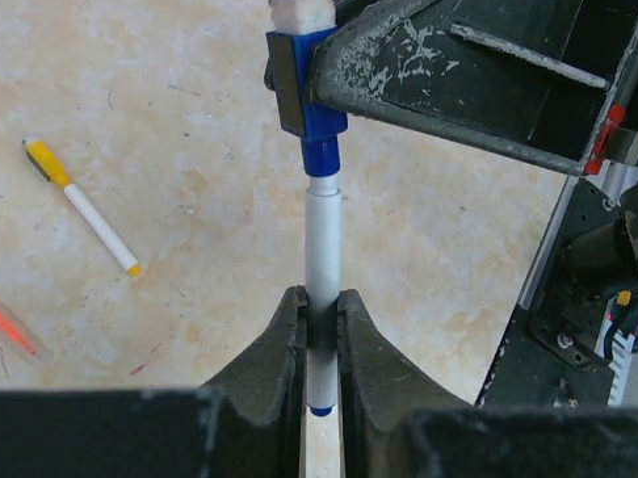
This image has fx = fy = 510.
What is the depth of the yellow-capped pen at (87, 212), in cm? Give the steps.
Physical size ≈ 11.2 cm
Edges: (28, 140), (138, 275)
Apparent size = √((138 - 28)² + (275 - 140)²) = 174 px
Distance = focal length × physical size / apparent size = 510 × 11.2 / 174 = 32.8 cm
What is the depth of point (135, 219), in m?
0.35
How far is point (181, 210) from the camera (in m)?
0.36
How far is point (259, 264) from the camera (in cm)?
37.3
